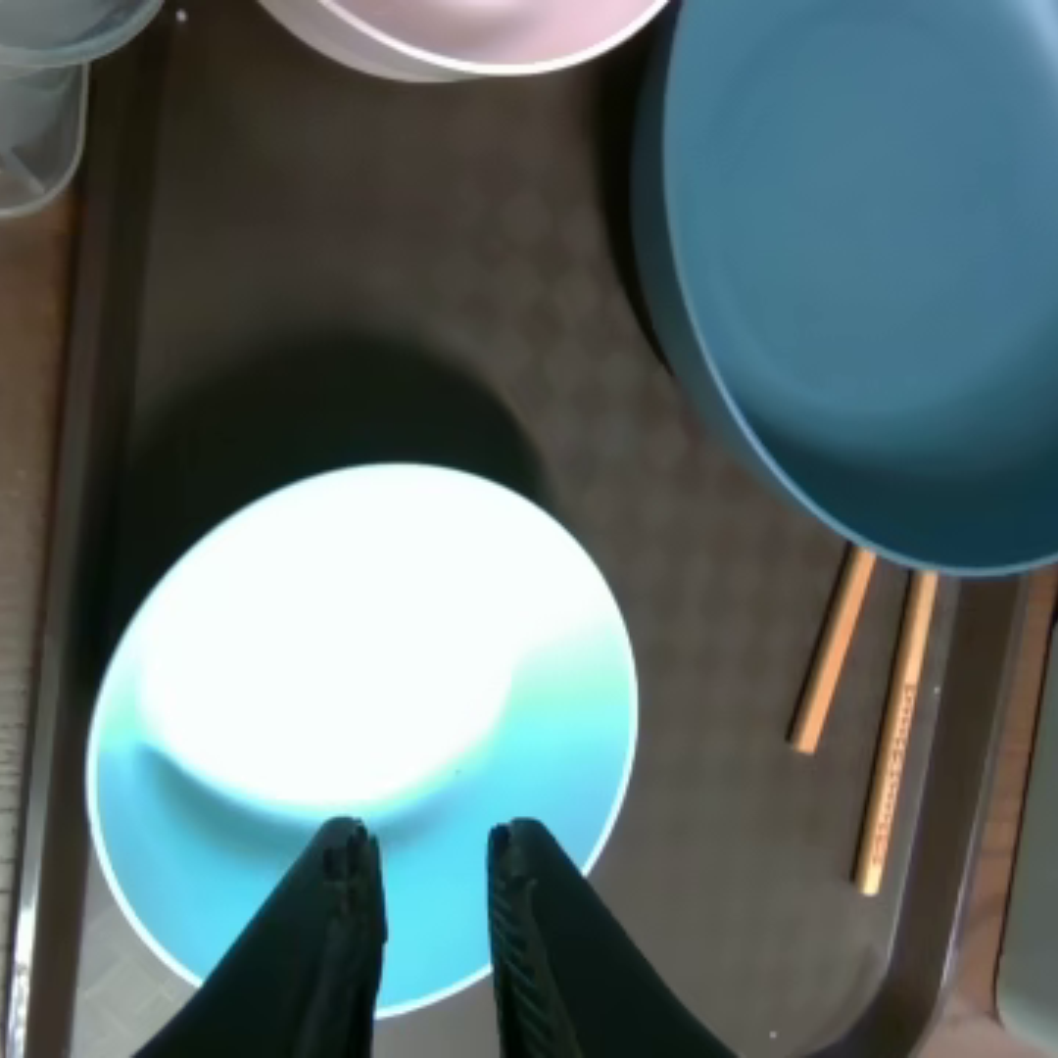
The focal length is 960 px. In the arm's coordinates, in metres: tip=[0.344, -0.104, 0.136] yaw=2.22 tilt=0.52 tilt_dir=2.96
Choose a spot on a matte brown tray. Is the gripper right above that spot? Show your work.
Matte brown tray: pixel (354, 304)
Spot straight below the gripper: (189, 612)
Error right in the picture ≈ 0.041 m
Error up in the picture ≈ 0.072 m
Picture right, in the arm's axes = (cos(yaw), sin(yaw)) = (cos(2.22), sin(2.22)) = (-0.605, 0.797)
Picture up, in the arm's axes = (-sin(yaw), cos(yaw)) = (-0.797, -0.605)
Move = error right × picture right + error up × picture up = 0.041 × (-0.605, 0.797) + 0.072 × (-0.797, -0.605) = (-0.082, -0.011) m
New position = tip + move = (0.344, -0.104) + (-0.082, -0.011) = (0.262, -0.115) m
Distance to move = √((-0.082)² + (-0.011)²) = 0.083 m
Lined up (within 0.02 m)? 0.083 ≥ 0.02, so no
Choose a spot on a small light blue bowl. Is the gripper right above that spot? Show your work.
Small light blue bowl: pixel (389, 539)
Spot straight below the gripper: (189, 612)
Error right in the picture ≈ 0.048 m
Error up in the picture ≈ 0.015 m
Picture right, in the arm's axes = (cos(yaw), sin(yaw)) = (cos(2.22), sin(2.22)) = (-0.605, 0.797)
Picture up, in the arm's axes = (-sin(yaw), cos(yaw)) = (-0.797, -0.605)
Move = error right × picture right + error up × picture up = 0.048 × (-0.605, 0.797) + 0.015 × (-0.797, -0.605) = (-0.041, 0.029) m
New position = tip + move = (0.344, -0.104) + (-0.041, 0.029) = (0.303, -0.075) m
Distance to move = √((-0.041)² + 0.029²) = 0.050 m
Lined up (within 0.02 m)? 0.050 ≥ 0.02, so no
